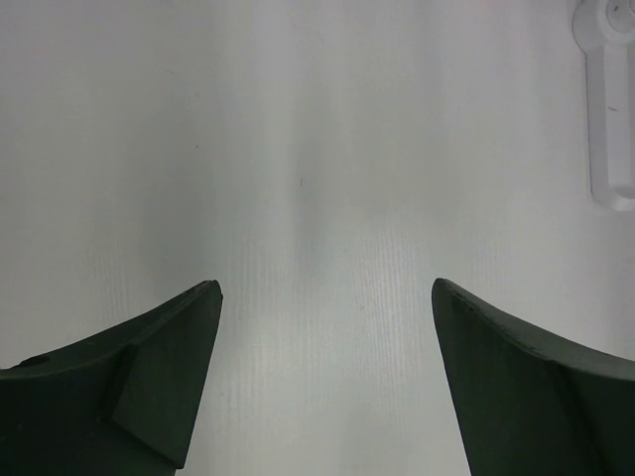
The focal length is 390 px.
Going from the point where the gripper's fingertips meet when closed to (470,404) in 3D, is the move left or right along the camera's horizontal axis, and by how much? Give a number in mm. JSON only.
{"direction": "right", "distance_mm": 41}

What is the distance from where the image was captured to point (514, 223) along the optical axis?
365 mm

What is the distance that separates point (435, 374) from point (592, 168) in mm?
259

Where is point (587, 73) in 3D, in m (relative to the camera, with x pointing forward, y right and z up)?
(0.383, 0.265, 0.165)

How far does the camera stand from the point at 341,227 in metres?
0.33

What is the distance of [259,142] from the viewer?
30.9 centimetres

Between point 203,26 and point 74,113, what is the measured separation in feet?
0.38

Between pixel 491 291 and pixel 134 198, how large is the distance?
0.32 metres

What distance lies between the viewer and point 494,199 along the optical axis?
360mm

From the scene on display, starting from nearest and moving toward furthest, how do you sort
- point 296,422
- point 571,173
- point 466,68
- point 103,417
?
1. point 103,417
2. point 296,422
3. point 466,68
4. point 571,173

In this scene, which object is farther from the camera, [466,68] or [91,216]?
[466,68]

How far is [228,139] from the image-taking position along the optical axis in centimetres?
30.4

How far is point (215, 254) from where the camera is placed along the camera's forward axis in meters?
0.30

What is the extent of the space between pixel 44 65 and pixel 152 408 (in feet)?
0.96

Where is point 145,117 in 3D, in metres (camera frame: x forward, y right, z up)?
(0.290, -0.133, 0.091)

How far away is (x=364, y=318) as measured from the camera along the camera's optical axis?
1.083 feet

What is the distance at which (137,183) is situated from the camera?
289 millimetres

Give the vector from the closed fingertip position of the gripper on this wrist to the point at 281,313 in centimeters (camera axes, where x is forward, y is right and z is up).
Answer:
(16.5, -3.4, -4.2)

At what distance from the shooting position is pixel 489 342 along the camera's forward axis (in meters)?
0.10

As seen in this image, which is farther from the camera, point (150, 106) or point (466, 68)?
point (466, 68)

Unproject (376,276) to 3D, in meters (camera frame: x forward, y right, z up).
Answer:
(0.333, 0.046, -0.032)

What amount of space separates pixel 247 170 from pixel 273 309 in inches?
4.47

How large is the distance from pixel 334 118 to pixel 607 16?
0.921ft

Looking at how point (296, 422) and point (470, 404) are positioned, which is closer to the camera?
point (470, 404)

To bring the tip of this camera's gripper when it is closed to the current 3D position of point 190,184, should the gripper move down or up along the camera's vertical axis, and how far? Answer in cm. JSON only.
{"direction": "up", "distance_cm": 6.0}

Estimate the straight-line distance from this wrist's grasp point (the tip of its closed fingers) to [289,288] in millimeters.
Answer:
170

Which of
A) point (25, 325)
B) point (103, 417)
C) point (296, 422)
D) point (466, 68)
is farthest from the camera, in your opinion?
point (466, 68)
